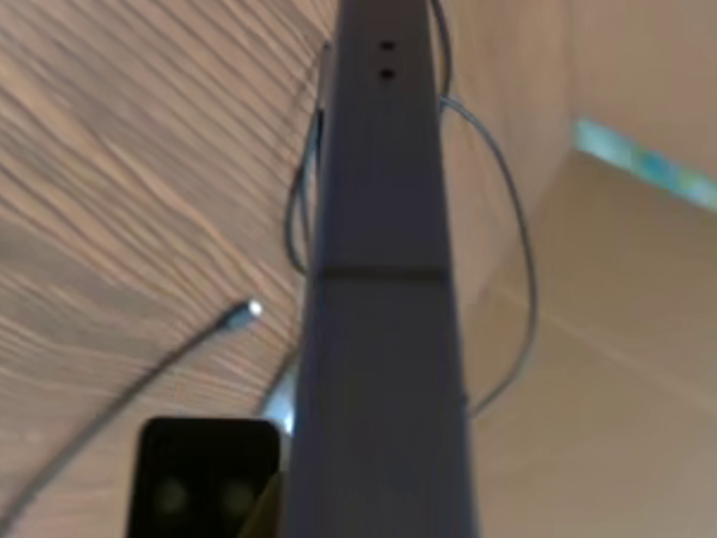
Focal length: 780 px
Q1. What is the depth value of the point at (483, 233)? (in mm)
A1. Roughly 887 millimeters from the viewpoint.

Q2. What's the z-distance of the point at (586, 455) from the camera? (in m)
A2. Maybe 0.923 meters.

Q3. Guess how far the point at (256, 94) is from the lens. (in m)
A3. Around 0.400 meters.

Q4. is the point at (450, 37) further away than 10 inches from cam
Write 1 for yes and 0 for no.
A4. 1

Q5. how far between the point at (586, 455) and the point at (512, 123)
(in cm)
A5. About 40.9 centimeters.

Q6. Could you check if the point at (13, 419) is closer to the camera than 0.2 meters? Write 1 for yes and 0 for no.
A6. 0

